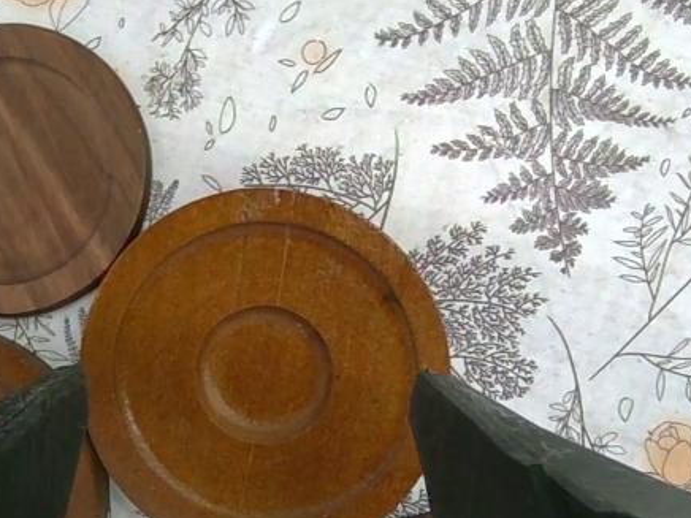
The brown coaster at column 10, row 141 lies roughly 118 millimetres from the fingertips.
